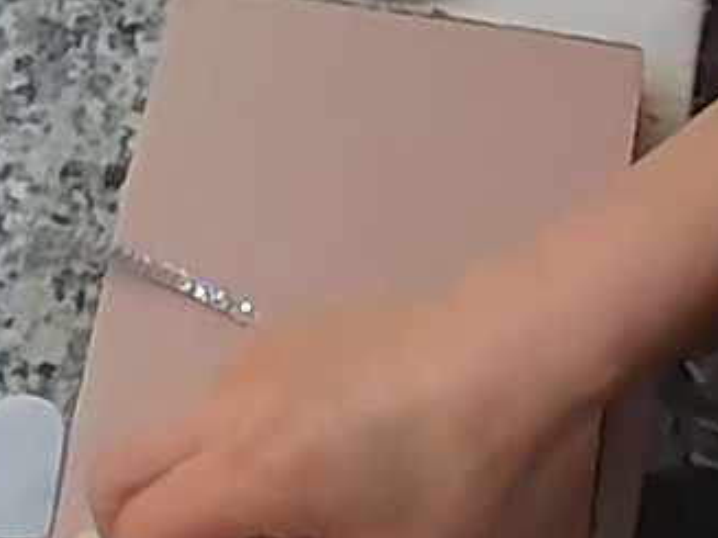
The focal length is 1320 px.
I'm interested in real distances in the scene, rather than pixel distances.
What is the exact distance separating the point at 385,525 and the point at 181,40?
199mm

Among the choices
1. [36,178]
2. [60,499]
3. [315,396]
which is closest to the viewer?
[315,396]

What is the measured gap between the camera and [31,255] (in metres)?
0.414

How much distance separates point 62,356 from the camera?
0.403 m

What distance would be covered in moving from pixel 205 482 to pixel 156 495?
0.054ft

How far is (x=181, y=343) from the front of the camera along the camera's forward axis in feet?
1.298

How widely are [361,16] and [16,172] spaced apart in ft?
0.417

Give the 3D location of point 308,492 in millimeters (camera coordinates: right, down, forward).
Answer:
(-12, 53, 309)

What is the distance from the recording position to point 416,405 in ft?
1.040

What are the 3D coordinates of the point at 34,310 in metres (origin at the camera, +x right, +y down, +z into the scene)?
(-0.102, 0.013, 0.408)

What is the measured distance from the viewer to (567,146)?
0.449m

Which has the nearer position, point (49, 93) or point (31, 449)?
point (31, 449)

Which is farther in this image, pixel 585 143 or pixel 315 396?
pixel 585 143

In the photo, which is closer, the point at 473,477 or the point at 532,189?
the point at 473,477

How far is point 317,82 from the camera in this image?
0.447m

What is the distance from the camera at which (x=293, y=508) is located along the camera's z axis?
31.0 cm

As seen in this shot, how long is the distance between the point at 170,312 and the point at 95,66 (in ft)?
0.308

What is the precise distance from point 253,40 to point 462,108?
7.4 cm

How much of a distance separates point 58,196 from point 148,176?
0.030 m

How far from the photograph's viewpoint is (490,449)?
32.1cm

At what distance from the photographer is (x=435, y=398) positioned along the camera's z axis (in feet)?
1.047

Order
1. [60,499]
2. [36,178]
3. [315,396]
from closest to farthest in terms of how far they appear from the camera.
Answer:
[315,396] → [60,499] → [36,178]

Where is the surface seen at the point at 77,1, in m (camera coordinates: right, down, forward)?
(-0.096, -0.091, 0.446)
